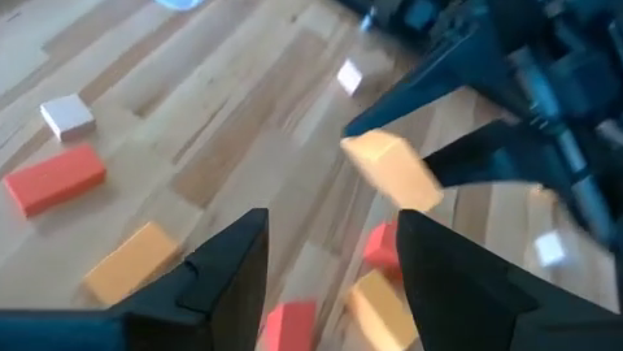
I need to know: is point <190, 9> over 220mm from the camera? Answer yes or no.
yes
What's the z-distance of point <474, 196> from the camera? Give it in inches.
19.3in
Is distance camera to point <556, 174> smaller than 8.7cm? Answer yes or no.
no
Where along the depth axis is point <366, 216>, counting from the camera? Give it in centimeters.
41.5cm
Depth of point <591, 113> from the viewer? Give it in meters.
0.178m
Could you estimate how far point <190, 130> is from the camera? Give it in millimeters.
384mm
